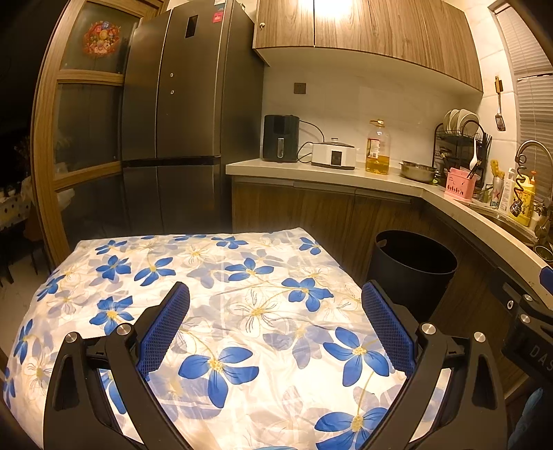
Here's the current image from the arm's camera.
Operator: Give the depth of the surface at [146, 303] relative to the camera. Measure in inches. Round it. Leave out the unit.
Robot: 12
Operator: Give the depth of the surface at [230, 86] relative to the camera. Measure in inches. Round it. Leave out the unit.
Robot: 35
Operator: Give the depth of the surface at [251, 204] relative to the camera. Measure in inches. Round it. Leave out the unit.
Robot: 42
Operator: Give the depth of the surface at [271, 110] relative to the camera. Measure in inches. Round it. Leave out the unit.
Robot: 54
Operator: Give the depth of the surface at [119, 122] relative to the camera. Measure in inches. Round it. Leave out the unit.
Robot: 39
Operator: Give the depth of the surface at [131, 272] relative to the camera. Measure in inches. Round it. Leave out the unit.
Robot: 15
